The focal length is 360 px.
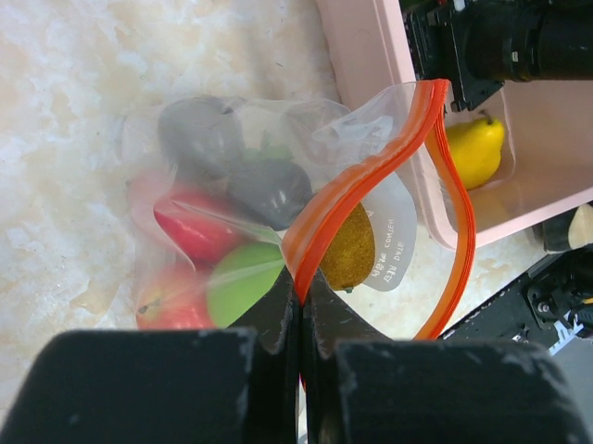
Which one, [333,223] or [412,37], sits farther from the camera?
[412,37]

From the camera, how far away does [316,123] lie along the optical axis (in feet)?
1.208

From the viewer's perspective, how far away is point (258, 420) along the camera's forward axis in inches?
1.80

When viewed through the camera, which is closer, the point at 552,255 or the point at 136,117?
the point at 136,117

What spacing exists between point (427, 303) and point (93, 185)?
37.7 cm

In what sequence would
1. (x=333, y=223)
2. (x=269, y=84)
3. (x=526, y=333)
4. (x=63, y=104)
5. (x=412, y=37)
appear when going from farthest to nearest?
(x=526, y=333), (x=269, y=84), (x=63, y=104), (x=412, y=37), (x=333, y=223)

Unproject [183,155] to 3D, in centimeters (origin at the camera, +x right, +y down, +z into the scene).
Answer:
(-10.8, -6.2, 33.4)

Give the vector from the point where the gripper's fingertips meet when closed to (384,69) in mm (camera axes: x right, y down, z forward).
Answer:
(57, -125, 100)

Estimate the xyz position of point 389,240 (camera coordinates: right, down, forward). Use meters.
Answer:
(0.057, 0.012, 0.234)

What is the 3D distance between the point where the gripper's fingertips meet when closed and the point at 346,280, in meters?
0.090

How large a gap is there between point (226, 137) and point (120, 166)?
9.8 centimetres

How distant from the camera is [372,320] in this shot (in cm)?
41.1

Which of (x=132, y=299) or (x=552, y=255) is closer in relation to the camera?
(x=132, y=299)

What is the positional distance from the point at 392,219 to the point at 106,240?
25.0 cm

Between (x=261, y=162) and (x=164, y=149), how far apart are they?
9.0cm

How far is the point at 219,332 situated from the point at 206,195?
30.2 centimetres

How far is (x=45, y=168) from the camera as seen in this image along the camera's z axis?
0.302m

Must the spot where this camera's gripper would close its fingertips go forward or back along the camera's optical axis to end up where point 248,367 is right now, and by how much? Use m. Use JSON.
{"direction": "back", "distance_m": 0.113}

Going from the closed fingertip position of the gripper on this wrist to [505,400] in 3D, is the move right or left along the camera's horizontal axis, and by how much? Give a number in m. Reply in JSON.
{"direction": "right", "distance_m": 0.016}

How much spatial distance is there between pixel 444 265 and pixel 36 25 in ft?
1.530

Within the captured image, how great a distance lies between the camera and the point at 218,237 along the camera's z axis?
0.921ft

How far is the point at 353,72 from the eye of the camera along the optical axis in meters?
0.318

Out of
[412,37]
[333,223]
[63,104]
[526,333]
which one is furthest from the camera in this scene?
[526,333]

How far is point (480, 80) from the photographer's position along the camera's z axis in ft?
0.989

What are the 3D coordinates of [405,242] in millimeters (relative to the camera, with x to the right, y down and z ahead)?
(67, 13, 234)

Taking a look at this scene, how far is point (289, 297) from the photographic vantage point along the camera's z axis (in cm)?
10.4

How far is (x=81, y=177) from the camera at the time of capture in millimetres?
311
